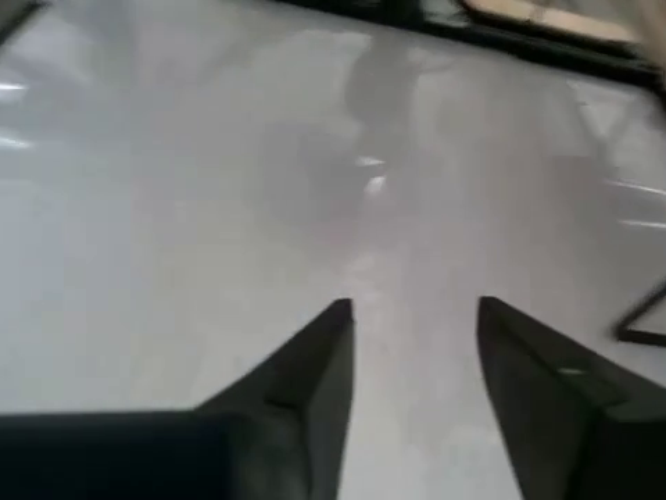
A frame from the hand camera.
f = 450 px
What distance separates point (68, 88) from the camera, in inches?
I'd say 15.6 in.
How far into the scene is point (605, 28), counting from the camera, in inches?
24.7 in from the camera.
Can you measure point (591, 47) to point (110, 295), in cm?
64.8 cm
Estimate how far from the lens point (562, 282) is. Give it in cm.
About 34.2 cm.
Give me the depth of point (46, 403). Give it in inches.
Somewhere near 9.5 in.
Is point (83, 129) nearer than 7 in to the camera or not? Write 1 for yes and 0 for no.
0
